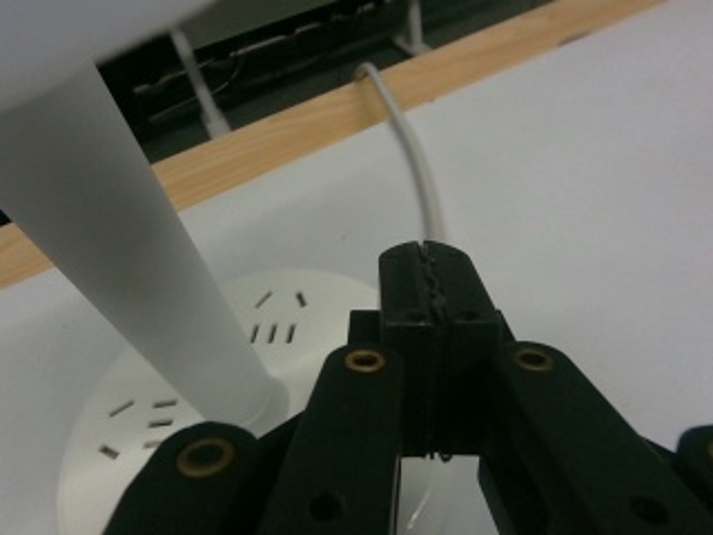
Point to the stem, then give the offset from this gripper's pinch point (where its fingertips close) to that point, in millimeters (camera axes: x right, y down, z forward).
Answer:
[112,248], offset (-55, -11, -29)

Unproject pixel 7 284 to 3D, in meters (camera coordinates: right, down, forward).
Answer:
(-0.185, 0.009, 0.262)

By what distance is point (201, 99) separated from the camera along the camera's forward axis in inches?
61.51

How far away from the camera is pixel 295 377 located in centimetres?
14.8

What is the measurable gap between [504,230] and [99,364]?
184 millimetres

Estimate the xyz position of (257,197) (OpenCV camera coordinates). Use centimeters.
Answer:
(-5.3, -3.8, 26.3)

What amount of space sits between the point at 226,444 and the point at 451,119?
10.13 inches

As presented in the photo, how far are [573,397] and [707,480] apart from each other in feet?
0.053

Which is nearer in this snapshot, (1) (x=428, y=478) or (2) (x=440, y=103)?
(1) (x=428, y=478)

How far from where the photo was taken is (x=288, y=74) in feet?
5.773

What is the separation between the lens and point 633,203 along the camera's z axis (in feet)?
0.698

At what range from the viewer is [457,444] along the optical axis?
81 millimetres

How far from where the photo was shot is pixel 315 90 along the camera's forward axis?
64.97 inches

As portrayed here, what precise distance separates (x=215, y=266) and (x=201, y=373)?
126 millimetres

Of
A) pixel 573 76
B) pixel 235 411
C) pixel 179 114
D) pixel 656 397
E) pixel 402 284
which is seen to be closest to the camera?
pixel 402 284

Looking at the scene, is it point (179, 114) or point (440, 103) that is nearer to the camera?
point (440, 103)

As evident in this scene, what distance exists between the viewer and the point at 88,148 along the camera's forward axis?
73 mm

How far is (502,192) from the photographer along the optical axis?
0.761 feet
